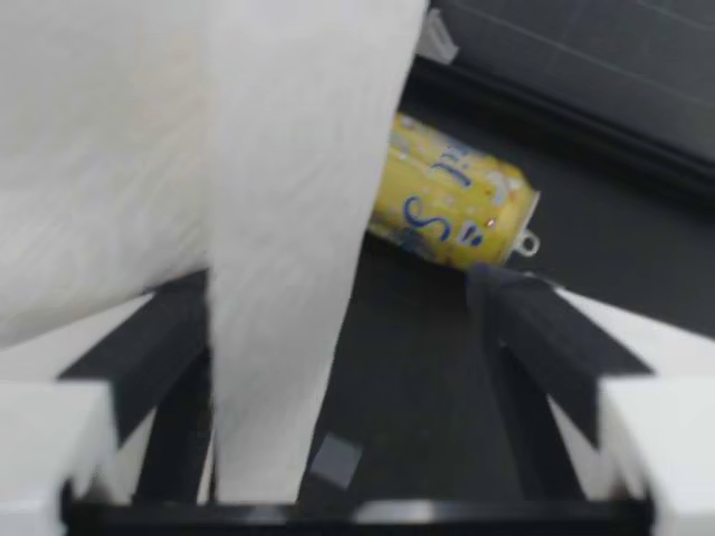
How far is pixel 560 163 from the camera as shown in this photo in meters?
0.52

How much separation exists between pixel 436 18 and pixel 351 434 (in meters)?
0.35

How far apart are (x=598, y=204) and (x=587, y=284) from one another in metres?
0.08

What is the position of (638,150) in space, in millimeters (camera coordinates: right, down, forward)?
(209, -94, 522)

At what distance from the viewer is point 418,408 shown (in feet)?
1.17

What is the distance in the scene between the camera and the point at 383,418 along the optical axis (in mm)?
350

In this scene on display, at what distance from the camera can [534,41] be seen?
1.732 ft

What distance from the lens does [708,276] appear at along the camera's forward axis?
0.47 meters

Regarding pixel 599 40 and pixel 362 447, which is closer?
pixel 362 447

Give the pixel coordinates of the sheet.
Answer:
[295,223]

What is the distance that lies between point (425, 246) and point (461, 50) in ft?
0.75

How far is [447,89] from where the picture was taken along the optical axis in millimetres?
542

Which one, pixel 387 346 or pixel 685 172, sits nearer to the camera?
pixel 387 346

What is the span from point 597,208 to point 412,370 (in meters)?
0.20

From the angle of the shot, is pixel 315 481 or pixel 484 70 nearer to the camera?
pixel 315 481

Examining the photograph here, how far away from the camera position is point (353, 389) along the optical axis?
0.36m

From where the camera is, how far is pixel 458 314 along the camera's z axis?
403mm

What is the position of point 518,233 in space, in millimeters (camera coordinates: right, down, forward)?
(88, -24, 383)
